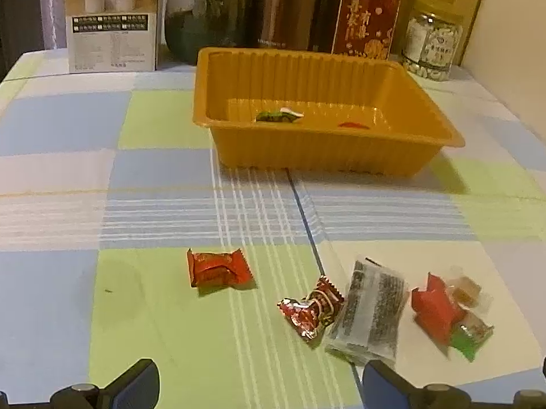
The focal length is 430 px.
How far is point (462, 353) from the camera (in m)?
0.30
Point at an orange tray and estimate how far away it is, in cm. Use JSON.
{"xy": [239, 83], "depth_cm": 51.7}
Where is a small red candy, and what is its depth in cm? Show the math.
Pixel: (211, 269)
Endpoints: (188, 268), (248, 268)
Size in the image = 248 - 188 = 60 px
Physical size ≈ 4.5 cm
Distance from the camera = focal length × physical size / size in the image = 430 × 4.5 / 60 = 32.2 cm
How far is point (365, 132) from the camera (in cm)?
37.8
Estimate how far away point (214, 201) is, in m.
0.39
